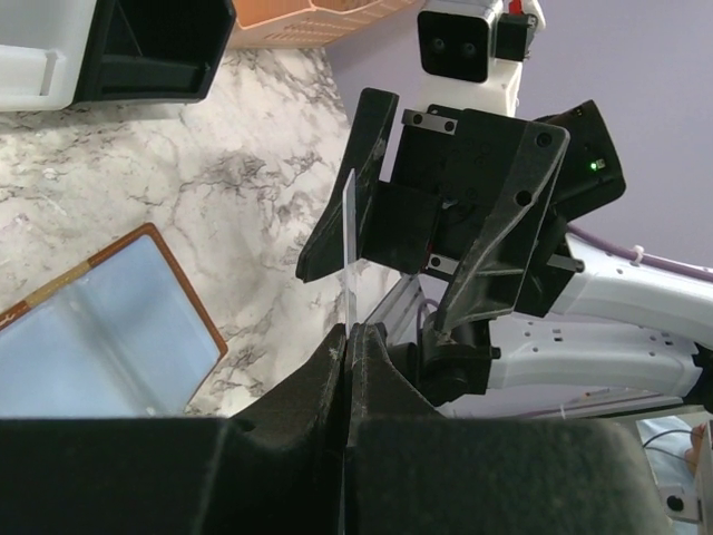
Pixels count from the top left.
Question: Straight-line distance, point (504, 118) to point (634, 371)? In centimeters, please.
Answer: 32.1 cm

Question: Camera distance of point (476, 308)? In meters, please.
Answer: 0.241 m

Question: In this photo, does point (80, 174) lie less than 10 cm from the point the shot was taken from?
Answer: No

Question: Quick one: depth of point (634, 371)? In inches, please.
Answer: 17.6 in

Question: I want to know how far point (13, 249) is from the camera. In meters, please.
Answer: 0.234 m

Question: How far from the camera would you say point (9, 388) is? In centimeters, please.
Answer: 20.6 cm

